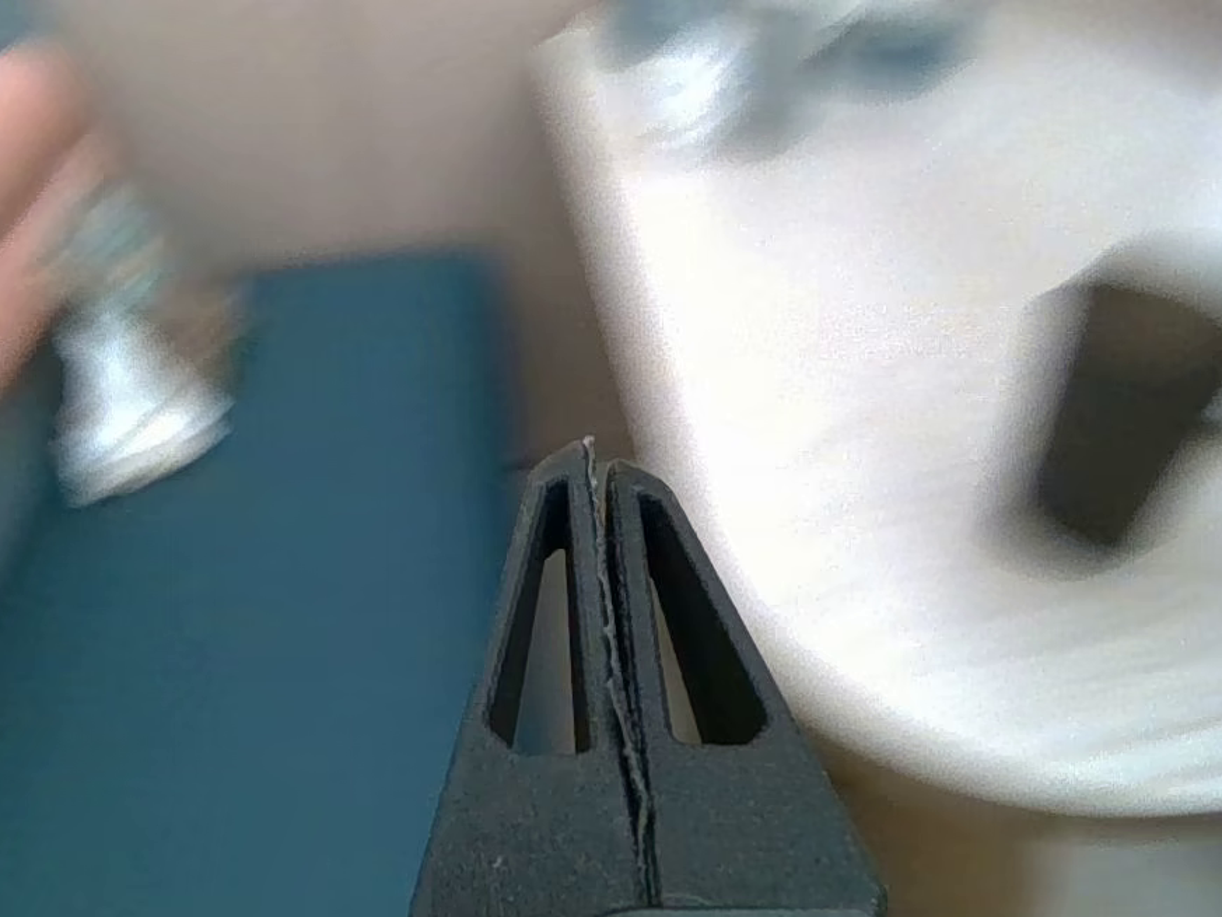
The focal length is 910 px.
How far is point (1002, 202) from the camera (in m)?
0.694
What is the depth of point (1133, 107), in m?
0.824
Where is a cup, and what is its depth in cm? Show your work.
Position in the image: (1131, 412)
Edge pixels: (1086, 548), (1172, 292)
Size in pixels = √((1172 − 1086)² + (548 − 292)²) = 270 px
Physical size ≈ 11.1 cm
Depth = focal length × physical size ÷ size in pixels = 910 × 11.1 ÷ 270 = 37.4 cm
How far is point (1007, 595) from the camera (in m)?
0.395
